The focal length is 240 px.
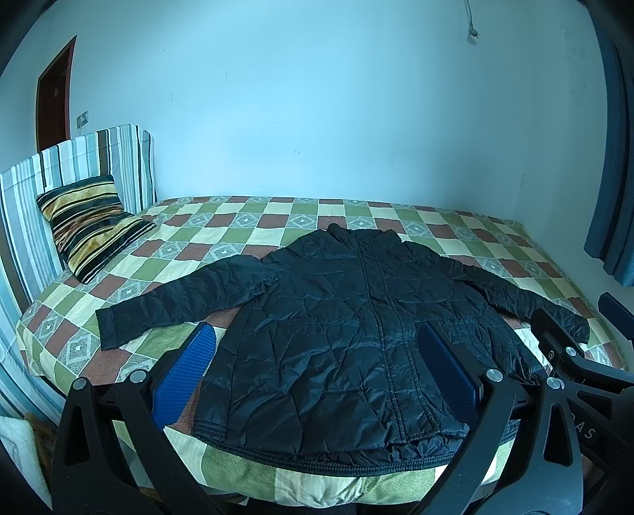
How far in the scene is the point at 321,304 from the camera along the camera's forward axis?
448 mm

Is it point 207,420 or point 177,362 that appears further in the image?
point 207,420

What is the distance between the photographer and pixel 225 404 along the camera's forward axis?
0.255 meters

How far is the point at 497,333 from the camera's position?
0.346 metres

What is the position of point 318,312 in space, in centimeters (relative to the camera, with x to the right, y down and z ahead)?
(0.1, 9.8, 41.6)

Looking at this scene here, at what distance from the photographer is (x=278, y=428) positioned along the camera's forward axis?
0.771ft

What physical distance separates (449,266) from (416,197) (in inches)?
20.19

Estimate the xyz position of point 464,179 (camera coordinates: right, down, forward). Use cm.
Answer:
(65.9, -34.3, 91.4)

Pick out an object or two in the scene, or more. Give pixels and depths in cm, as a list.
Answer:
- checkered green-and-brown bedspread (246, 214): 86.4 cm

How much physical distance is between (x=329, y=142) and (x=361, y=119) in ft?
0.541

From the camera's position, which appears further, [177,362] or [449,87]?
[449,87]

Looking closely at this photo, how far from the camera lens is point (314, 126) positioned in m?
0.890

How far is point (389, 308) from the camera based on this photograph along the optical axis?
0.442 m

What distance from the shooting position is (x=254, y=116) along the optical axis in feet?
2.899

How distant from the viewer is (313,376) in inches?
12.05

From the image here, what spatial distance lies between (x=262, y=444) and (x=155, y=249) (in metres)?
0.673

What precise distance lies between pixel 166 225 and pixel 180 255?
0.277m

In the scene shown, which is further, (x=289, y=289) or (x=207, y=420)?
(x=289, y=289)
